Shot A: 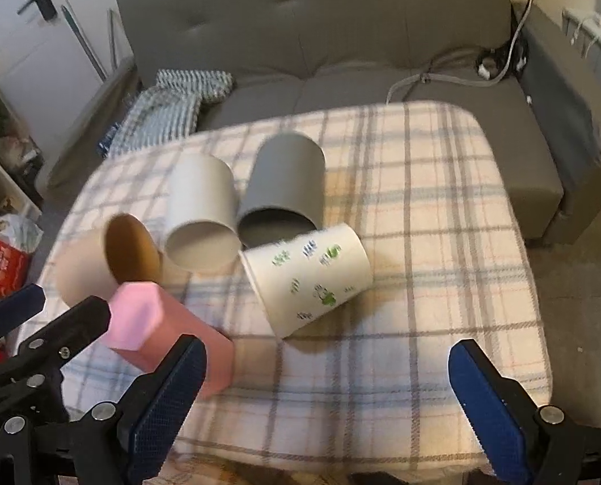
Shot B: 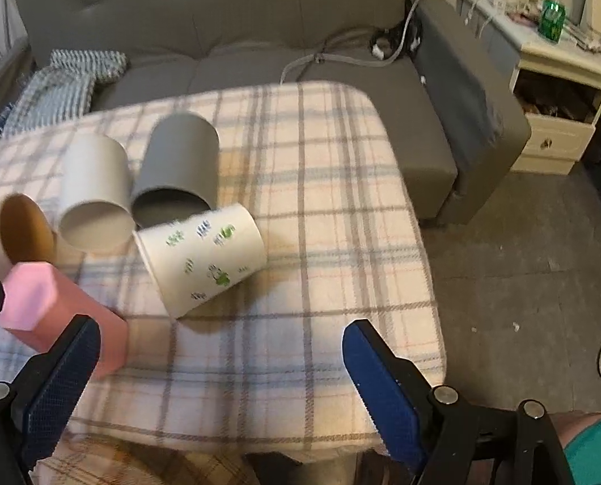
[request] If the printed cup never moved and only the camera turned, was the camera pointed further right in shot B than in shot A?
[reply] yes
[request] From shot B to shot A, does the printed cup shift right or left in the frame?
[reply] right
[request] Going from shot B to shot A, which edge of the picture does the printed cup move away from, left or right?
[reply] left
